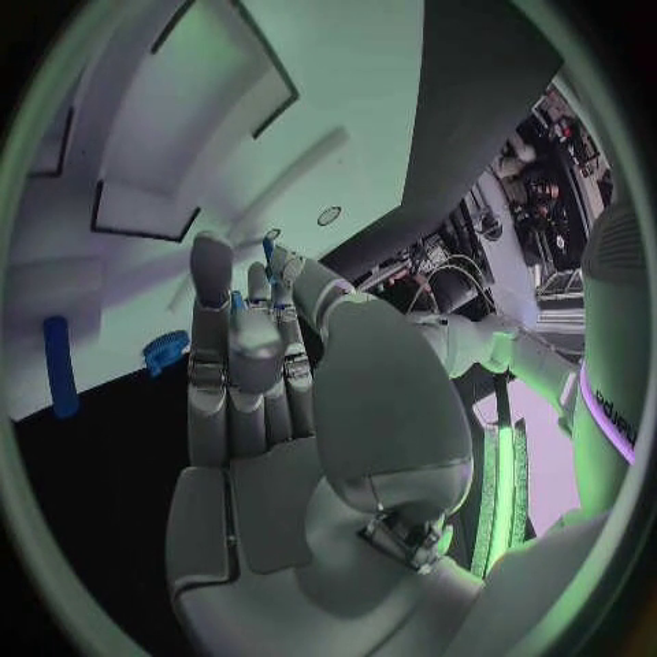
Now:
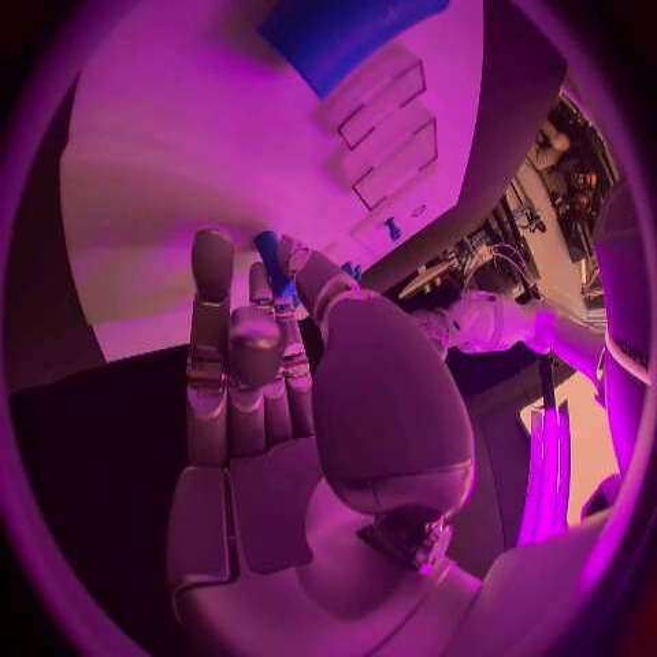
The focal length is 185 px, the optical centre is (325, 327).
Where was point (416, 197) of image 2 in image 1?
[319, 195]
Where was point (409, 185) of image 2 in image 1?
[291, 175]
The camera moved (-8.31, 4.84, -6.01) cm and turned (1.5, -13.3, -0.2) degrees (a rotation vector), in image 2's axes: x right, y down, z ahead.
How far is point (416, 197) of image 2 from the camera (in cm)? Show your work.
Same point in image 1: (319, 195)
Lens distortion: too large to triangulate
Depth by eye ≈ 18.2 cm
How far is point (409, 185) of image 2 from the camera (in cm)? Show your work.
Same point in image 1: (291, 175)
Lens distortion: too large to triangulate
Depth by eye ≈ 15.5 cm
